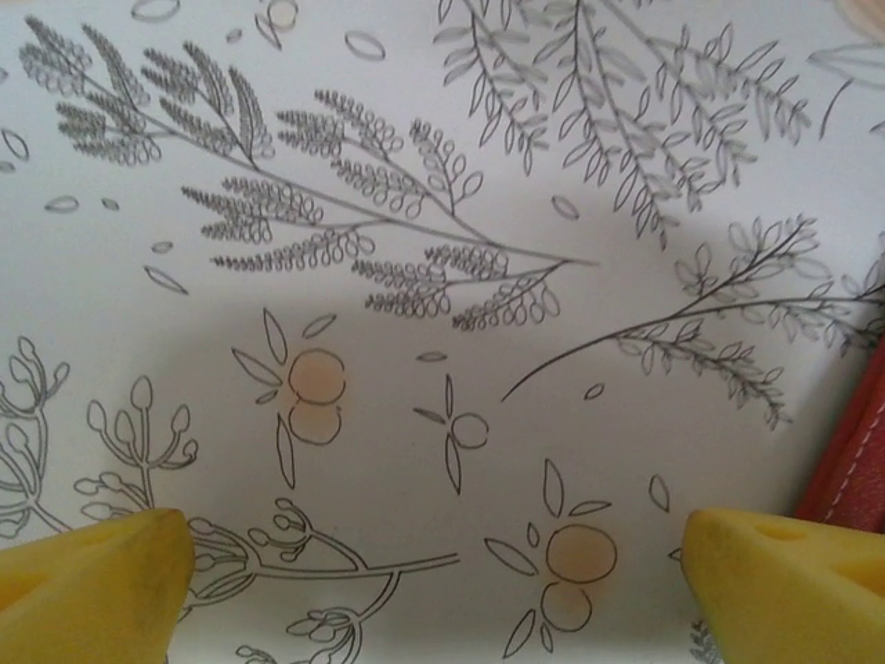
What lateral offset do the fingertips have to make up to be aligned with the red card holder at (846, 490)?
Something like 69 millimetres right.
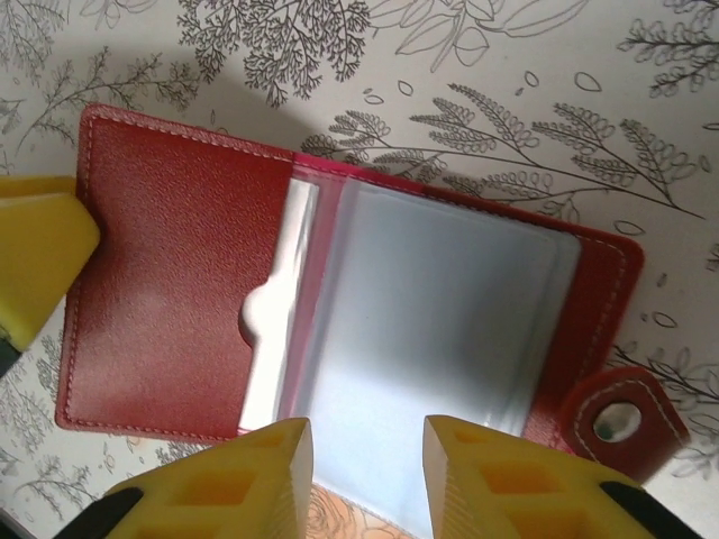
What lateral offset do the fingertips have to make up to be aligned with the red card holder at (185, 201)?
Something like 54 millimetres left.
